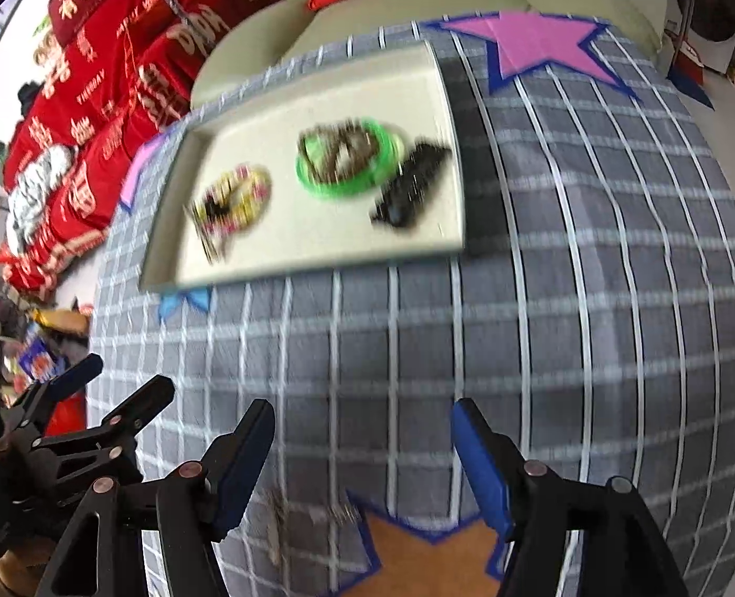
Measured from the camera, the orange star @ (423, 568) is 6 in away.
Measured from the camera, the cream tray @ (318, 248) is 9 in away.
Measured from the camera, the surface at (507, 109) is 8 in away.
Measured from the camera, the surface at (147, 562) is 9 in away.
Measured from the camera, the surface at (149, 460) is 10 in away.
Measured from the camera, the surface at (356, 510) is 7 in away.
